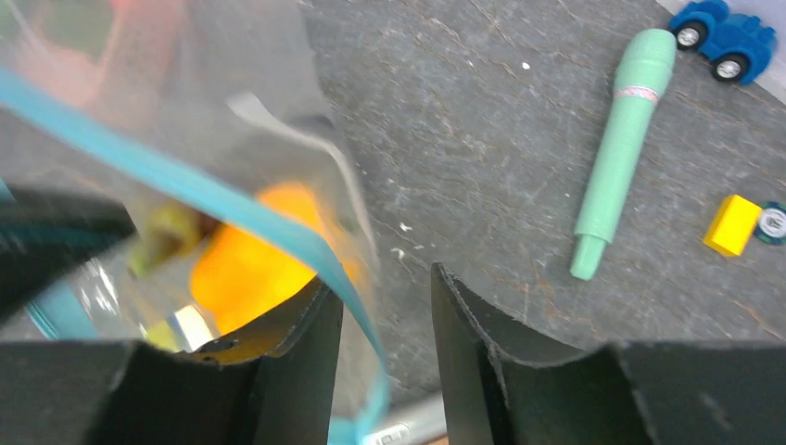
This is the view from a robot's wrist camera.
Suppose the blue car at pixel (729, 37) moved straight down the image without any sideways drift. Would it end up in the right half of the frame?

yes

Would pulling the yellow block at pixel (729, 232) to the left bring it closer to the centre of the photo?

yes

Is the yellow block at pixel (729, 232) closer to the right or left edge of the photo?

right

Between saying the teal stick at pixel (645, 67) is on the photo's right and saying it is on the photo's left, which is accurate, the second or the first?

the first

